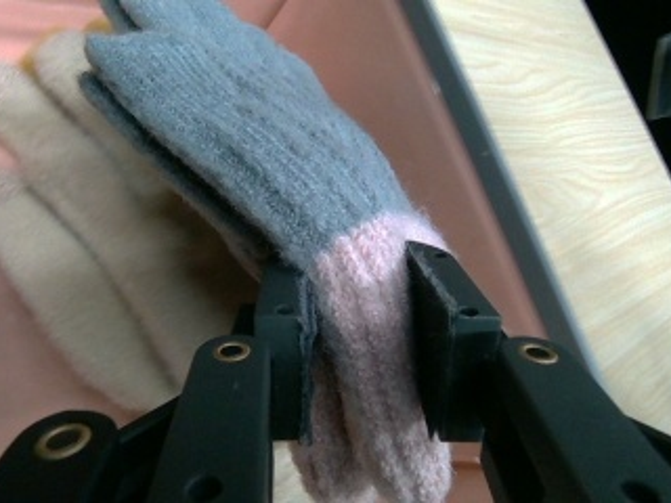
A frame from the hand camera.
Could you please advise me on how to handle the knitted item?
Grip it gently, without snagging the yarn
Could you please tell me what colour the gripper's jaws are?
Black
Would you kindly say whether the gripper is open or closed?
The gripper is closed around a knitted item.
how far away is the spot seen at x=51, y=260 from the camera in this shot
14.3 cm
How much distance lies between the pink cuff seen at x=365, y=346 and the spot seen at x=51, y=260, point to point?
11.5 cm
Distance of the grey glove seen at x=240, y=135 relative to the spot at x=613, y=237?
44.1 cm
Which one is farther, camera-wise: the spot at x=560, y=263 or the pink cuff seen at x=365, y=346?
the spot at x=560, y=263
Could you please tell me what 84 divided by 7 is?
12
